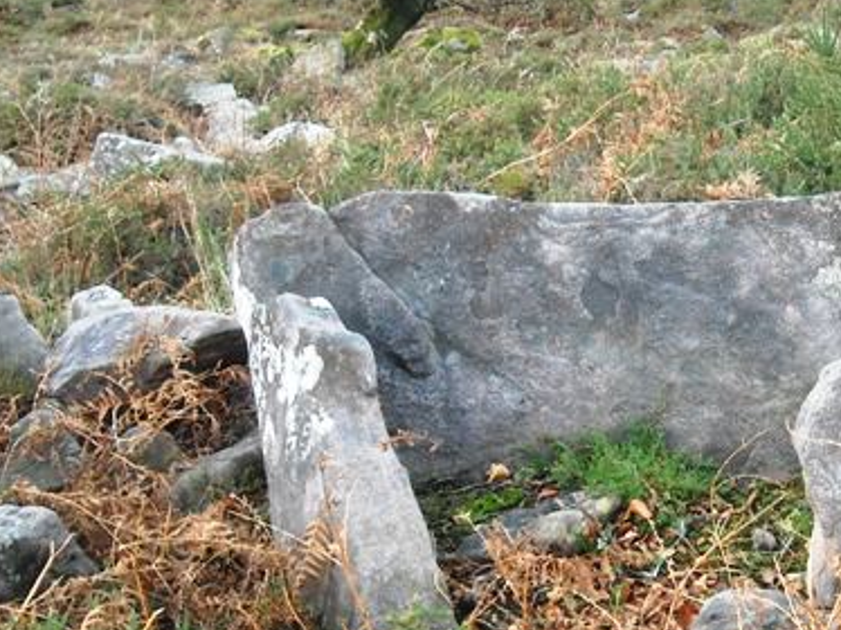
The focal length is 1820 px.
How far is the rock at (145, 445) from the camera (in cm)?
485.0
